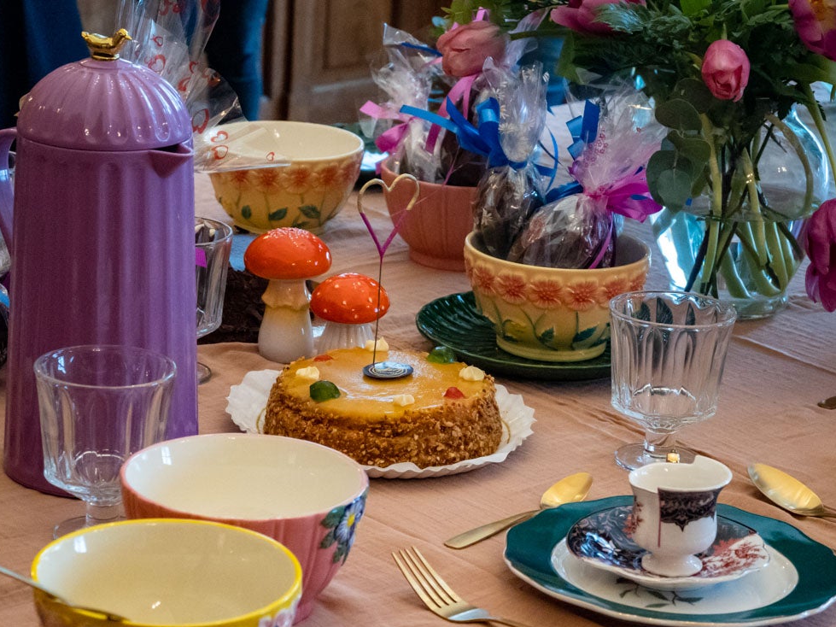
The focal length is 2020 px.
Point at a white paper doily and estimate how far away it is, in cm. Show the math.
Location: (507, 403)
Edge pixels: (228, 406), (519, 443)
Span in the image = sqrt((519 - 228)^2 + (443 - 406)^2) = 293 px
True span ≈ 20.7 cm
Distance = focal length * true span / span in the image = 2020 * 20.7 / 293 = 142.7 cm
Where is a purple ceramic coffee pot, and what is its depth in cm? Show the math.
Location: (97, 231)
Edge pixels: (55, 490), (108, 38)
Span in the image = sqrt((108 - 55)^2 + (490 - 38)^2) = 455 px
True span ≈ 28.4 cm
Distance = focal length * true span / span in the image = 2020 * 28.4 / 455 = 126.1 cm
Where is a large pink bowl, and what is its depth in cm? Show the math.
Location: (256, 494)
Edge pixels: (128, 460), (358, 519)
Span in the image = sqrt((358 - 128)^2 + (519 - 460)^2) = 237 px
True span ≈ 13.8 cm
Distance = focal length * true span / span in the image = 2020 * 13.8 / 237 = 117.6 cm
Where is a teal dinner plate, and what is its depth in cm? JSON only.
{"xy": [698, 608], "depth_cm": 114.0}
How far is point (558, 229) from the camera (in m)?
1.519
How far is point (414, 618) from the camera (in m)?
1.147
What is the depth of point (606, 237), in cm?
152.8
